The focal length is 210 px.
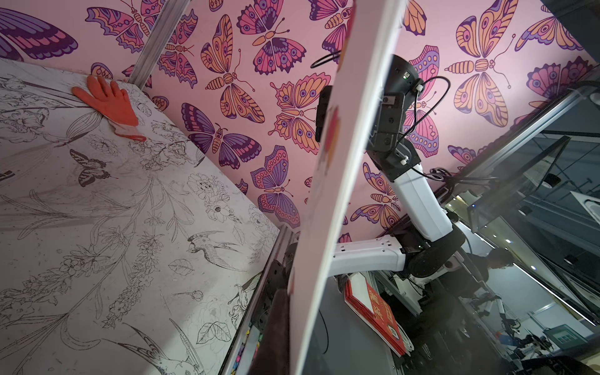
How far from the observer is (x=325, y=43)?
2.034 ft

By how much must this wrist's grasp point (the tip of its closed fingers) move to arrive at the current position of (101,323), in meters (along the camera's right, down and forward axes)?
(-0.246, 0.121, 0.179)

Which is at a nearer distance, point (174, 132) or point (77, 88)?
point (77, 88)

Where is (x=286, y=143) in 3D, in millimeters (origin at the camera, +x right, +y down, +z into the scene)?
(-12, -127, 711)

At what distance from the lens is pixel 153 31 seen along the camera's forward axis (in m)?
0.672

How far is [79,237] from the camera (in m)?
0.320

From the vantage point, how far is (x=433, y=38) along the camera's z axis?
57.4 cm

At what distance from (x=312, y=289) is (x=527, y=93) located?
845mm

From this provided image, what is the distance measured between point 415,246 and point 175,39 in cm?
90.8

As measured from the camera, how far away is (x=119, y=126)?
0.530m

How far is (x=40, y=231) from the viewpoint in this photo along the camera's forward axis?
0.293 m

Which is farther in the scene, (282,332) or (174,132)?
(174,132)

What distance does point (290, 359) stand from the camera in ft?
0.206

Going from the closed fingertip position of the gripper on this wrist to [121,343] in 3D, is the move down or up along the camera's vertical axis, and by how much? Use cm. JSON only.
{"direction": "down", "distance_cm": 14.6}

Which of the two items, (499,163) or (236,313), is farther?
(499,163)

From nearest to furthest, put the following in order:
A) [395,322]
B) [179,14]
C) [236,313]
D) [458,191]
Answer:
[236,313] < [458,191] < [179,14] < [395,322]

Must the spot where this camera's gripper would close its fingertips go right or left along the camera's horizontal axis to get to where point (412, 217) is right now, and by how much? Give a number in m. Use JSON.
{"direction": "right", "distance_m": 0.259}

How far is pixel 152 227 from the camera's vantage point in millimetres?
414

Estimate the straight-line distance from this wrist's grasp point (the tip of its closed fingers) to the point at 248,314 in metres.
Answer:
0.404

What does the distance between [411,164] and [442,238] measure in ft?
0.610

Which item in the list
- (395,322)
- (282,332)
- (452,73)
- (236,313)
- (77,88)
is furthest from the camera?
(395,322)

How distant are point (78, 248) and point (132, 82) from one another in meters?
0.639

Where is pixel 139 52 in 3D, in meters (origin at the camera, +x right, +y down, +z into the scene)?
(-0.490, -0.402, 0.685)

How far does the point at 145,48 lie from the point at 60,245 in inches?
25.59

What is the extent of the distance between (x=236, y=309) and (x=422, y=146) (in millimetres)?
655

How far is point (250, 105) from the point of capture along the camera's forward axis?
703 mm

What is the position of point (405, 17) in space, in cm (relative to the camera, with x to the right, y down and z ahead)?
(31.7, -42.4, 57.4)
